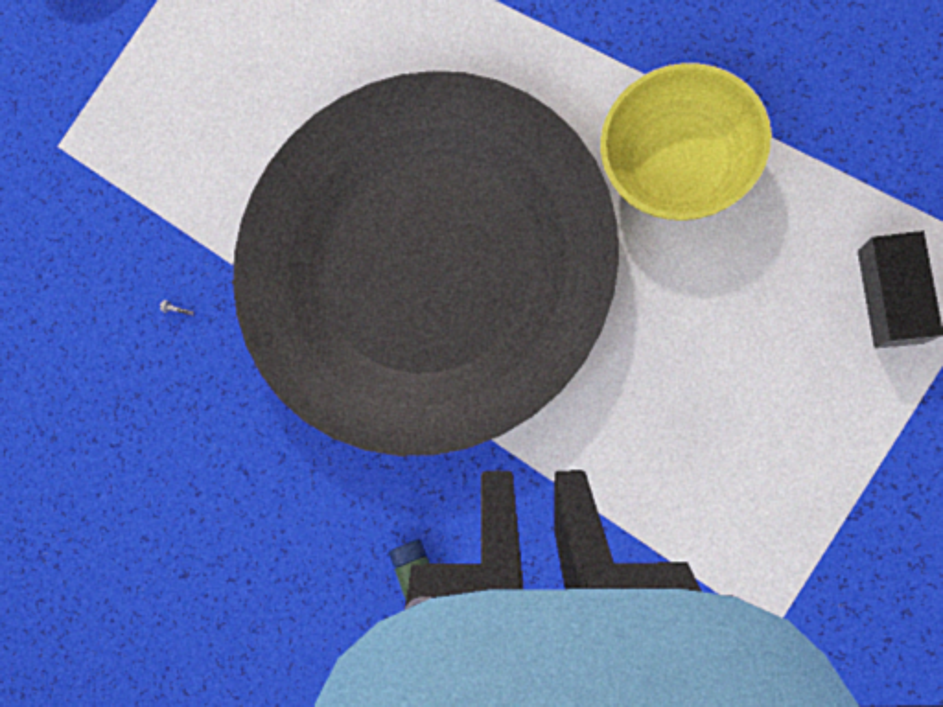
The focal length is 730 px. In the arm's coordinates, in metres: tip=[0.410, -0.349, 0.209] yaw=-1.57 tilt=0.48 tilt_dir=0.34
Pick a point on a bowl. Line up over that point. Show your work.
Bowl: at (686, 142)
Going straight down, the gripper lands at: (582, 485)
Error right in the picture ≈ 0.061 m
Error up in the picture ≈ 0.179 m
Picture right, in the arm's axes = (cos(yaw), sin(yaw)) = (cos(-1.57), sin(-1.57)) = (0.001, -1.000)
Picture up, in the arm's axes = (-sin(yaw), cos(yaw)) = (1.000, 0.001)
Move = error right × picture right + error up × picture up = 0.061 × (0.001, -1.000) + 0.179 × (1.000, 0.001) = (0.179, -0.061) m
New position = tip + move = (0.410, -0.349) + (0.179, -0.061) = (0.589, -0.410) m
Length of the move = √(0.179² + (-0.061)²) = 0.189 m
Lined up before the move (within 0.02 m)? 0.189 ≥ 0.02, so no
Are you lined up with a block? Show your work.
Block: at (899, 289)
Going straight down, the gripper lands at: (582, 485)
Error right in the picture ≈ 0.150 m
Error up in the picture ≈ 0.088 m
Picture right, in the arm's axes = (cos(yaw), sin(yaw)) = (cos(-1.57), sin(-1.57)) = (0.001, -1.000)
Picture up, in the arm's axes = (-sin(yaw), cos(yaw)) = (1.000, 0.001)
Move = error right × picture right + error up × picture up = 0.150 × (0.001, -1.000) + 0.088 × (1.000, 0.001) = (0.088, -0.150) m
New position = tip + move = (0.410, -0.349) + (0.088, -0.150) = (0.498, -0.499) m
Length of the move = √(0.088² + (-0.150)²) = 0.174 m
Lined up (within 0.02 m)? 0.174 ≥ 0.02, so no
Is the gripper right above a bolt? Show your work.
Bolt: at (168, 308)
Going straight down, the gripper lands at: (582, 485)
Error right in the picture ≈ -0.238 m
Error up in the picture ≈ 0.105 m
Picture right, in the arm's axes = (cos(yaw), sin(yaw)) = (cos(-1.57), sin(-1.57)) = (0.001, -1.000)
Picture up, in the arm's axes = (-sin(yaw), cos(yaw)) = (1.000, 0.001)
Move = error right × picture right + error up × picture up = -0.238 × (0.001, -1.000) + 0.105 × (1.000, 0.001) = (0.105, 0.238) m
New position = tip + move = (0.410, -0.349) + (0.105, 0.238) = (0.515, -0.111) m
Length of the move = √(0.105² + 0.238²) = 0.260 m
Lined up (within 0.02 m)? 0.260 ≥ 0.02, so no
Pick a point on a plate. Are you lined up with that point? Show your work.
Plate: at (426, 264)
Going straight down, the gripper lands at: (582, 485)
Error right in the picture ≈ -0.081 m
Error up in the picture ≈ 0.122 m
Picture right, in the arm's axes = (cos(yaw), sin(yaw)) = (cos(-1.57), sin(-1.57)) = (0.001, -1.000)
Picture up, in the arm's axes = (-sin(yaw), cos(yaw)) = (1.000, 0.001)
Move = error right × picture right + error up × picture up = -0.081 × (0.001, -1.000) + 0.122 × (1.000, 0.001) = (0.122, 0.081) m
New position = tip + move = (0.410, -0.349) + (0.122, 0.081) = (0.532, -0.268) m
Length of the move = √(0.122² + 0.081²) = 0.146 m
Lined up (within 0.02 m)? 0.146 ≥ 0.02, so no
